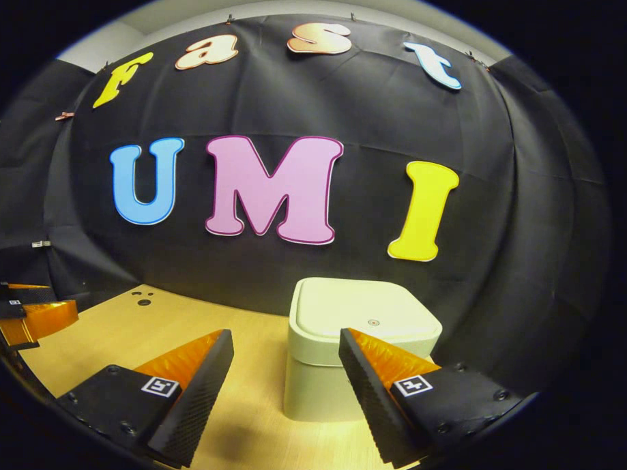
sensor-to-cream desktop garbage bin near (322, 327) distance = 224 millimeters
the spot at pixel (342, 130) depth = 477 millimeters
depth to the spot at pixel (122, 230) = 552 millimeters
